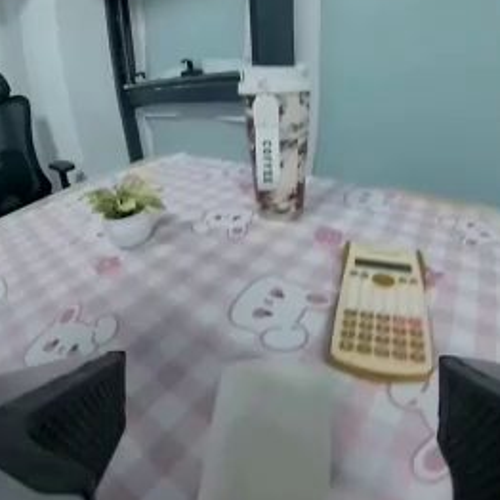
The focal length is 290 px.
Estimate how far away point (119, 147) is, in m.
1.37
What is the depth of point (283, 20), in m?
0.75
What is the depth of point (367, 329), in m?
0.20
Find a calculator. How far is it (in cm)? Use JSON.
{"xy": [382, 310], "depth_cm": 21.3}
